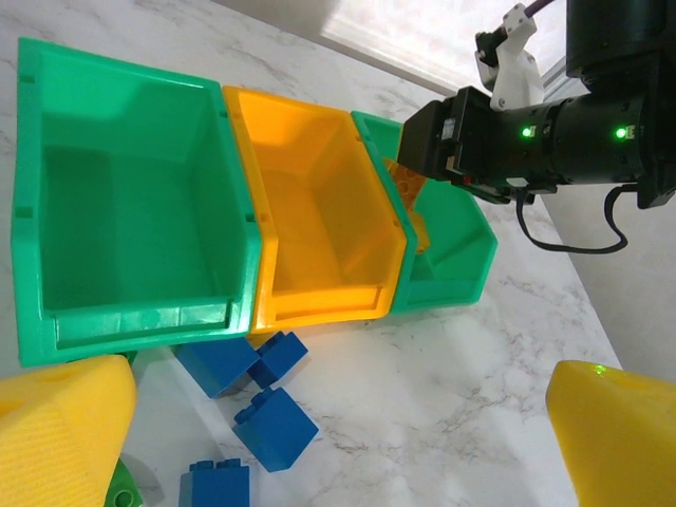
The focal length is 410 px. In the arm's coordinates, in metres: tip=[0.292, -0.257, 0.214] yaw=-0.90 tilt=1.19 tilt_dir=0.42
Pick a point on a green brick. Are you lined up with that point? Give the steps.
Green brick: pixel (124, 488)
Where the gripper would land, going straight down: (158, 468)
Error right in the picture: about -0.019 m
Error up in the picture: about -0.013 m
Picture right, in the arm's axes = (cos(yaw), sin(yaw)) = (cos(-0.90), sin(-0.90)) = (0.622, -0.783)
Picture up, in the arm's axes = (-sin(yaw), cos(yaw)) = (0.783, 0.622)
Move = error right * picture right + error up * picture up = -0.019 * (0.622, -0.783) + (-0.013) * (0.783, 0.622) = (-0.022, 0.007) m
New position = tip + move = (0.292, -0.257) + (-0.022, 0.007) = (0.270, -0.250) m
Distance to move = sqrt((-0.022)^2 + 0.007^2) = 0.023 m
Lined up (within 0.02 m)? 0.023 >= 0.02, so no
